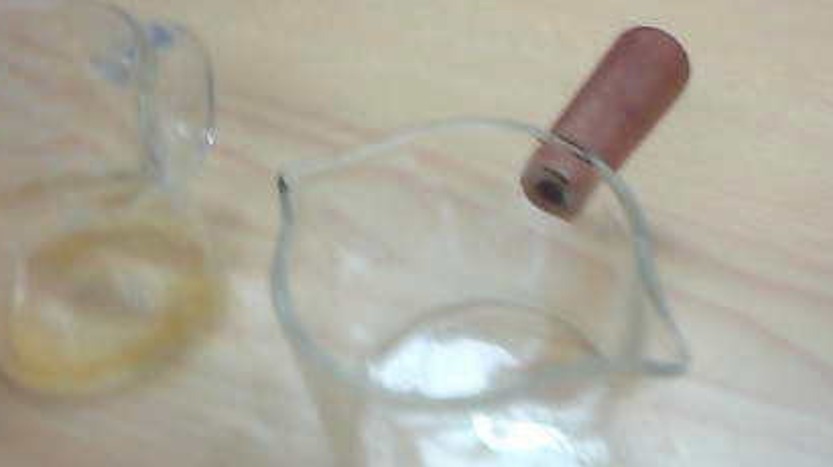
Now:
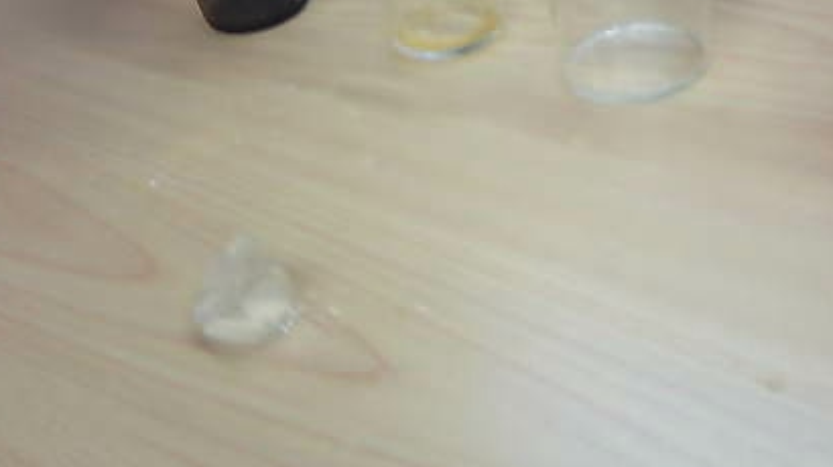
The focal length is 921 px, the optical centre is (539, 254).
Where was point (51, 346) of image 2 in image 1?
out of view
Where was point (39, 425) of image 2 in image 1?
out of view
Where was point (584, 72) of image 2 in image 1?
[384, 443]
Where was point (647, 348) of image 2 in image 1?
out of view
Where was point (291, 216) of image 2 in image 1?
out of view
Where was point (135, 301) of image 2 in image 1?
out of view
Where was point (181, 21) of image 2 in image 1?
out of view
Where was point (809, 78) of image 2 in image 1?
out of view
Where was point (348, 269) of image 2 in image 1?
out of view
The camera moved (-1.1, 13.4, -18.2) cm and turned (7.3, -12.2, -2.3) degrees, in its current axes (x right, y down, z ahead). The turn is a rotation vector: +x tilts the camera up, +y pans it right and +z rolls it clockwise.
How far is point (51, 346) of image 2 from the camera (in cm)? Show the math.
Match in image 1: out of view, so can't triangulate
Depth ≈ 29.2 cm
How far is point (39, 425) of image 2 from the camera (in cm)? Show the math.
Match in image 1: out of view, so can't triangulate
Depth ≈ 26.8 cm
